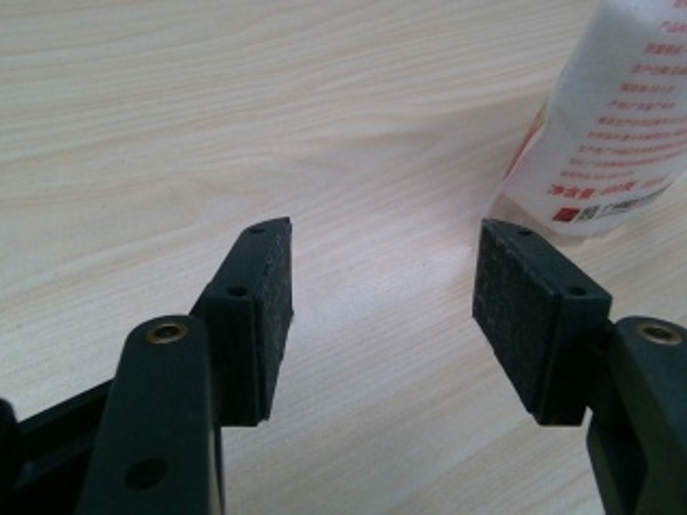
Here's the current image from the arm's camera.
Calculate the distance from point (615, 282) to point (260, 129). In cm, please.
About 17.4 cm
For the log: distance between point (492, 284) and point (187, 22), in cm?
About 25.1 cm
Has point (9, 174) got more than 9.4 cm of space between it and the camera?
Yep
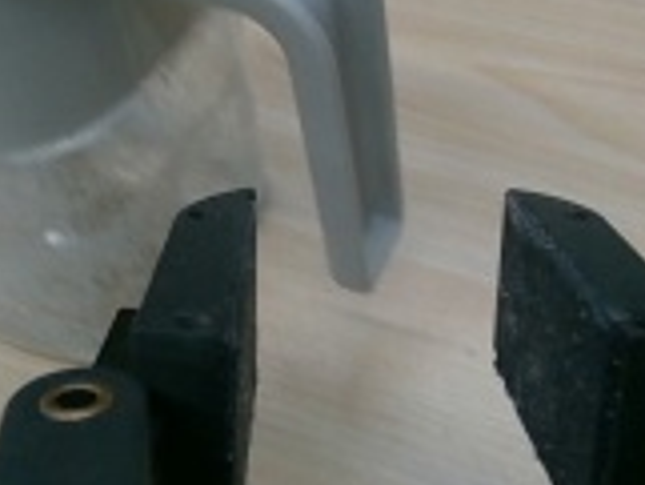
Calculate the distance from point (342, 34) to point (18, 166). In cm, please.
About 5.7 cm
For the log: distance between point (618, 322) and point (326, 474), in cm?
About 10.6 cm
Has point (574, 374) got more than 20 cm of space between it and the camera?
Nope
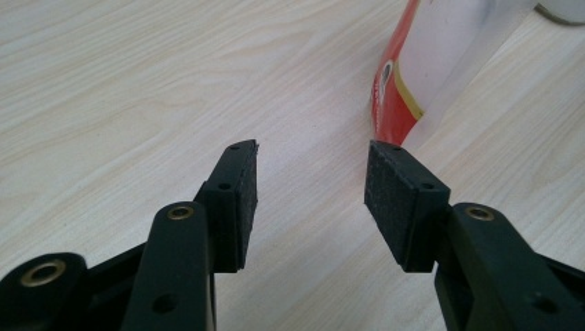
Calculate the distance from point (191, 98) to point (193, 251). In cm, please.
About 14.9 cm
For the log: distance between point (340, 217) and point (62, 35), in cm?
About 23.6 cm
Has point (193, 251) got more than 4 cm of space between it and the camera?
Yep
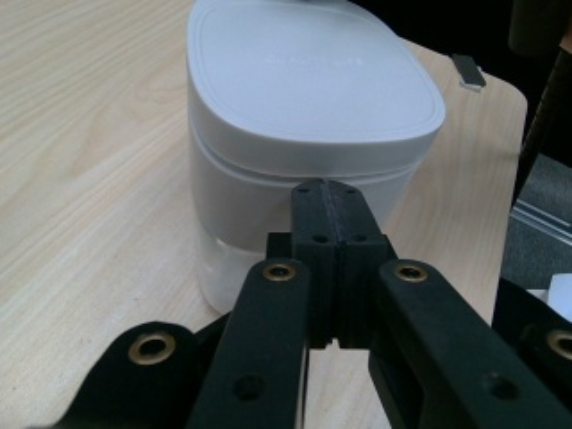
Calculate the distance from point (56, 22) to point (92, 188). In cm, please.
About 17.6 cm
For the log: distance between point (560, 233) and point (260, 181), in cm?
About 128.3 cm
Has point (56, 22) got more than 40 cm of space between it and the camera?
Nope
